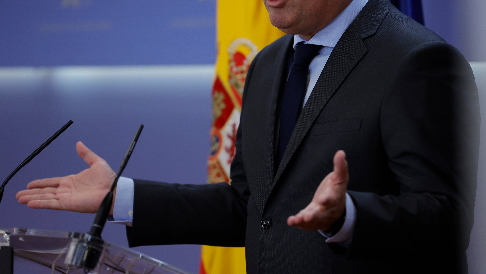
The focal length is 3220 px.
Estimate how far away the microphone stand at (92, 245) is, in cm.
500.8
